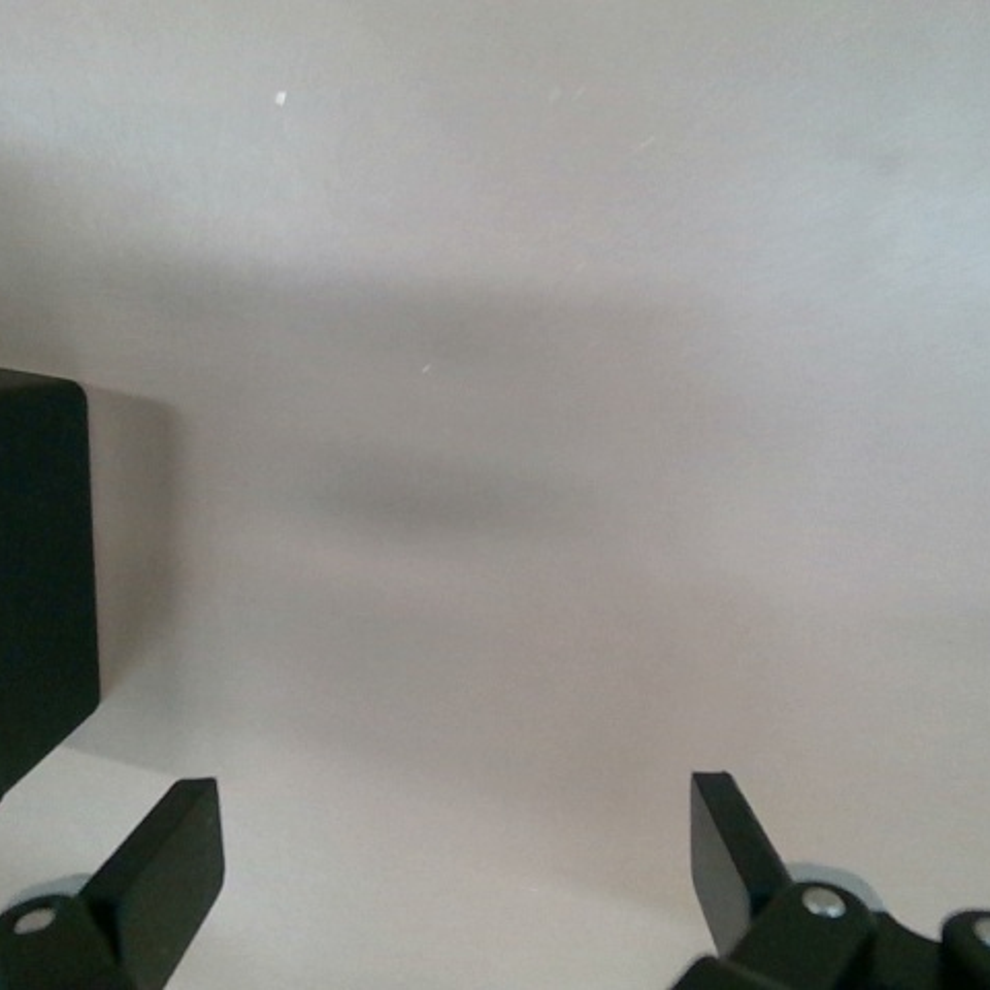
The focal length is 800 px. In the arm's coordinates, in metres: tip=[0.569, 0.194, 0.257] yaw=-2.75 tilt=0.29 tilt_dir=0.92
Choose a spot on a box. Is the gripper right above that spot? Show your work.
Box: at (21, 559)
Going straight down, the gripper lands at: (610, 486)
Gap right in the image ~ -0.309 m
Gap up in the image ~ -0.039 m
Image right, in the arm's axes = (cos(yaw), sin(yaw)) = (cos(-2.75), sin(-2.75)) = (-0.924, -0.382)
Image up, in the arm's axes = (-sin(yaw), cos(yaw)) = (0.382, -0.924)
Move = gap right * image right + gap up * image up = -0.309 * (-0.924, -0.382) + (-0.039) * (0.382, -0.924) = (0.271, 0.154) m
Goal = tip + move = (0.569, 0.194) + (0.271, 0.154) = (0.840, 0.348) m
Distance to move = sqrt(0.271**2 + 0.154**2) = 0.312 m
Lined up (within 0.02 m)? 0.312 >= 0.02, so no
